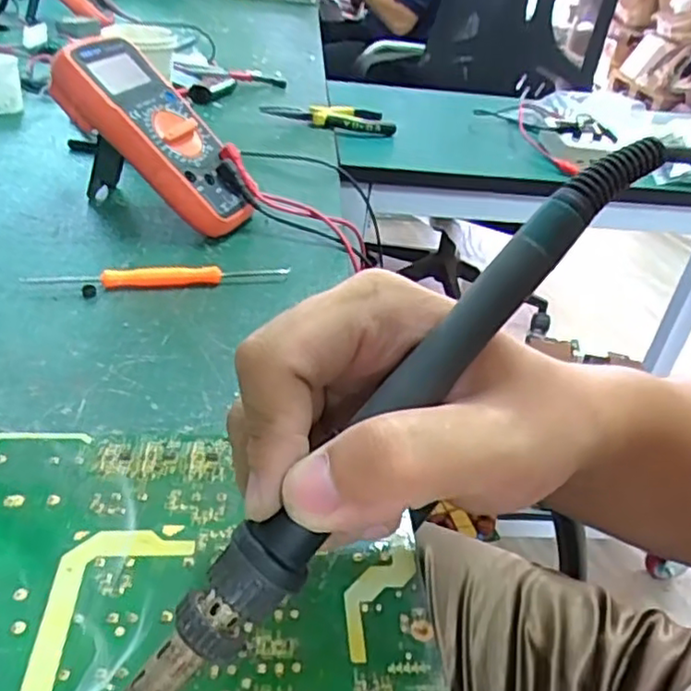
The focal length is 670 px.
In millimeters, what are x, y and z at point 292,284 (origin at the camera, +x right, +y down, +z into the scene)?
(-38, -43, 479)

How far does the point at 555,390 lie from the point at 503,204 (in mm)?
623

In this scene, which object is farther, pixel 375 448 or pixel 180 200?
pixel 180 200

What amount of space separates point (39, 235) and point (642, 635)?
53.8 cm

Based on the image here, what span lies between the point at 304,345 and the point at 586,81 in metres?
2.392

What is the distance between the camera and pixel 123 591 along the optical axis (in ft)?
0.753

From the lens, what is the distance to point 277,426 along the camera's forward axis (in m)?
0.169

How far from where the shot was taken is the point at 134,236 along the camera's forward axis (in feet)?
1.706

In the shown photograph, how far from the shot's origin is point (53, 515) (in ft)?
0.829

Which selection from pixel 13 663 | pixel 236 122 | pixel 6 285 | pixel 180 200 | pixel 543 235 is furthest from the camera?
pixel 236 122

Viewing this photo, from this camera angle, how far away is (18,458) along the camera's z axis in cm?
27.4

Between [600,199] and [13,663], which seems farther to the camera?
[13,663]

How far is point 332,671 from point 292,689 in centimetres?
1.4

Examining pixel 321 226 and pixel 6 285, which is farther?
pixel 321 226

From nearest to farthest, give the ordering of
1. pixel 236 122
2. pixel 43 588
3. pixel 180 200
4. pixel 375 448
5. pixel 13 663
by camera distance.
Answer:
pixel 375 448, pixel 13 663, pixel 43 588, pixel 180 200, pixel 236 122

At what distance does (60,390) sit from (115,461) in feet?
0.353

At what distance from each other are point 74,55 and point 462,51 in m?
1.538

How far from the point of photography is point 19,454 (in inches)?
10.86

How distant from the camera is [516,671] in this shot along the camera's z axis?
1.566 ft

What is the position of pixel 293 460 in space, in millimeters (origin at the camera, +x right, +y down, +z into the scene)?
(-13, 29, 169)

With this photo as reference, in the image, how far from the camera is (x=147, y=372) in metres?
0.381

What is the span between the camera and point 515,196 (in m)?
0.761

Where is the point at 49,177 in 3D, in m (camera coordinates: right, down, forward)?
(-0.263, -0.149, 0.593)
